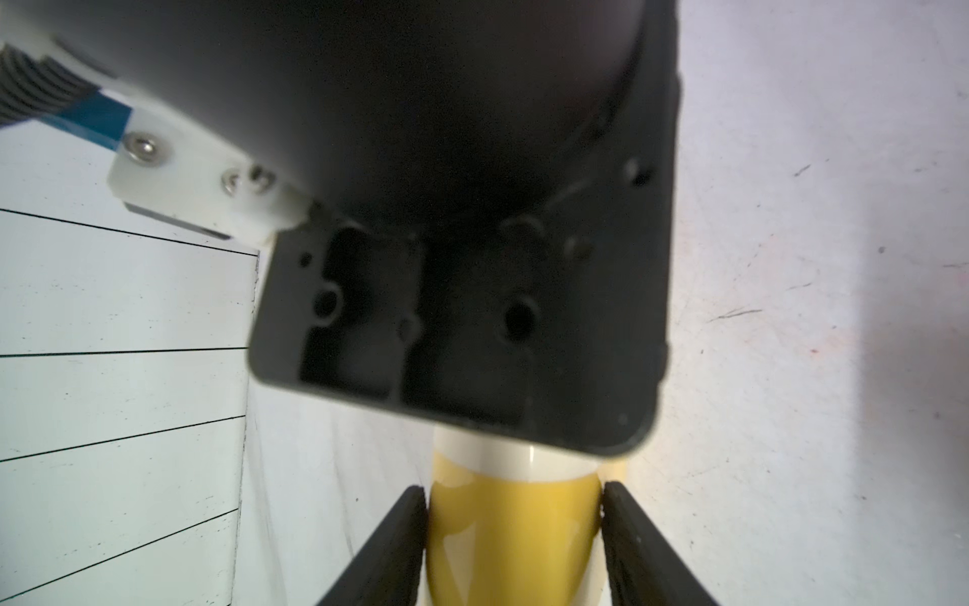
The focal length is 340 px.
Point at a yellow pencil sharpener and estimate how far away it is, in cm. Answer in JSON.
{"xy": [514, 528], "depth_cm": 7.3}
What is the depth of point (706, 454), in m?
0.123
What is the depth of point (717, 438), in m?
0.122
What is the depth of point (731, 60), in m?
0.125
